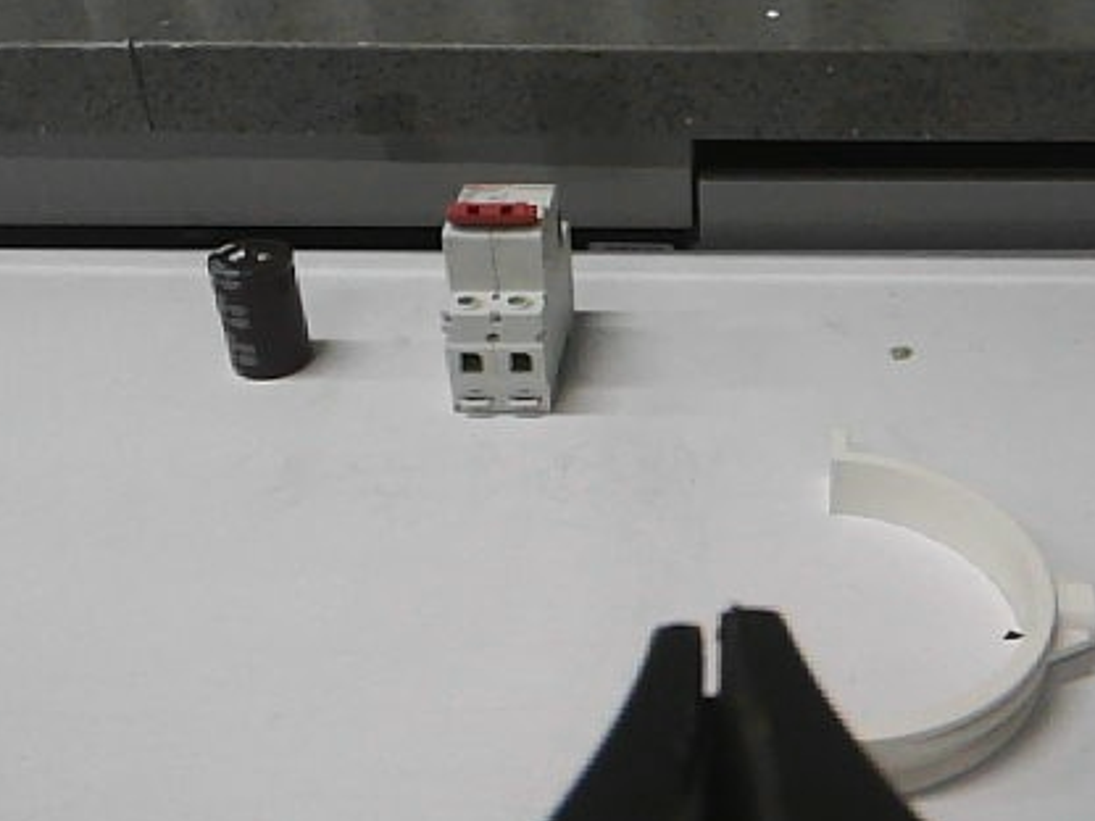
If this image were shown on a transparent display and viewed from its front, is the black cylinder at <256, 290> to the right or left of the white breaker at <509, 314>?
Left.
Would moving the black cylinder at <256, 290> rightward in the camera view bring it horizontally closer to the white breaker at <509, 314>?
Yes.
